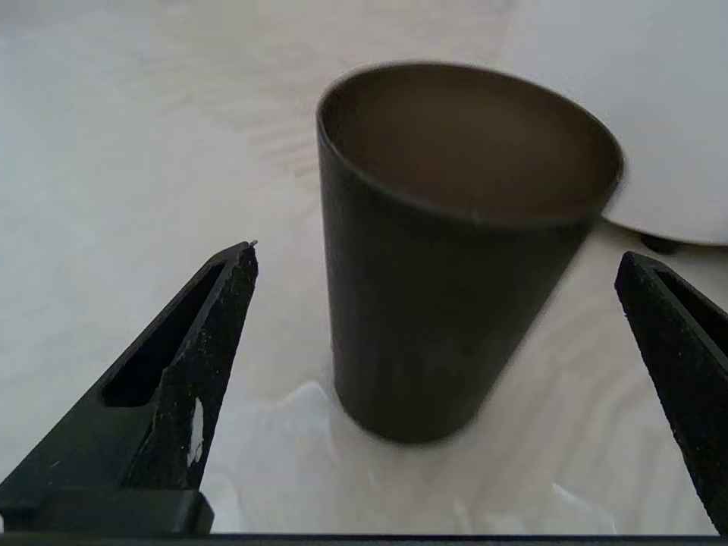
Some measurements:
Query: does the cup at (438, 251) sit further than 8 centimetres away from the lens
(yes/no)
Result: yes
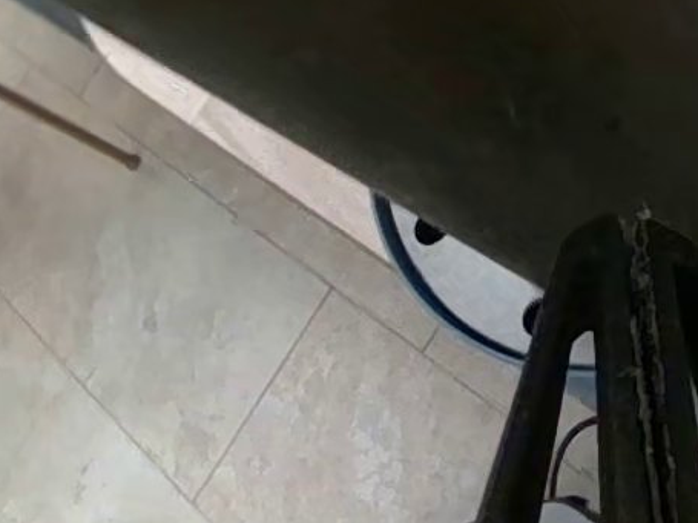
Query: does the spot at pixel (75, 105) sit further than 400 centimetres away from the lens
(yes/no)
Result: no
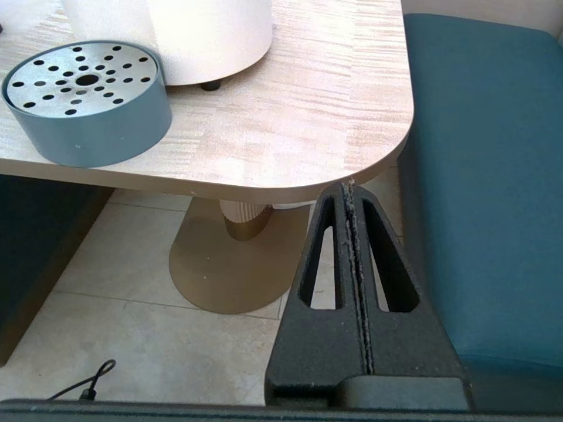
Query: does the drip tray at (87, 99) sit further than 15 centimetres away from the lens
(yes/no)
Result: yes
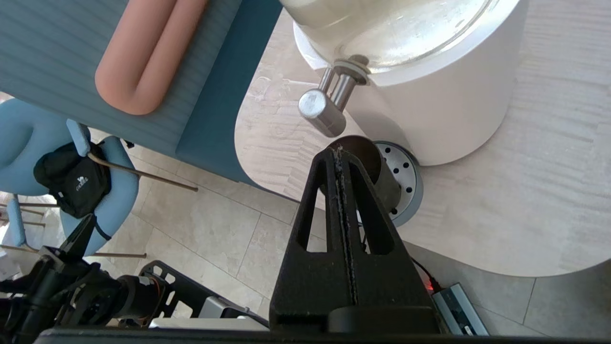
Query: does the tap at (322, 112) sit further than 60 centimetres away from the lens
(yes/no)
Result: no
